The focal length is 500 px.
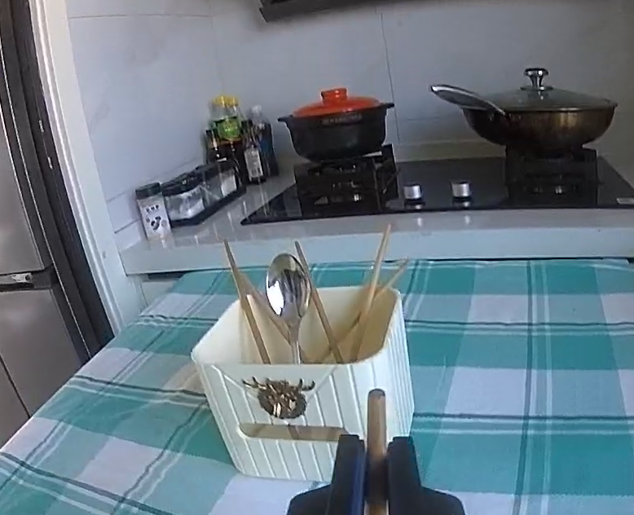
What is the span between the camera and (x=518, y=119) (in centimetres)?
80.9

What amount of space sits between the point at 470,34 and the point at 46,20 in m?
0.958

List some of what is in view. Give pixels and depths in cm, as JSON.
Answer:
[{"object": "cream utensil holder", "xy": [301, 404], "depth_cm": 36.4}]

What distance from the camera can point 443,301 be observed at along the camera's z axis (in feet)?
2.157

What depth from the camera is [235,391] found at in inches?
14.94

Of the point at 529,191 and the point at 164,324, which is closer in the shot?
the point at 164,324

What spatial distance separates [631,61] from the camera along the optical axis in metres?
1.001

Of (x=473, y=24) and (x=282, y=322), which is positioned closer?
(x=282, y=322)

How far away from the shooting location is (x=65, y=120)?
84.0cm

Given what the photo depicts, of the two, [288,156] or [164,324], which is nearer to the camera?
[164,324]

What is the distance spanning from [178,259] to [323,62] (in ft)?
2.241

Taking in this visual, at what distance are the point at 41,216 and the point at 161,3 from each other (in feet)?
1.950

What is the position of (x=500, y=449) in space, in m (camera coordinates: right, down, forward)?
(0.158, 0.165, 0.389)

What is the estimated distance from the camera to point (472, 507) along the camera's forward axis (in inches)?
13.35

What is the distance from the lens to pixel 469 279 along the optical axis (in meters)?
0.698

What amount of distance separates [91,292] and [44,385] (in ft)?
1.513

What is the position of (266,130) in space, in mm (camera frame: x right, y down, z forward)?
(-144, -350, 1351)

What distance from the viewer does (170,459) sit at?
0.461 meters
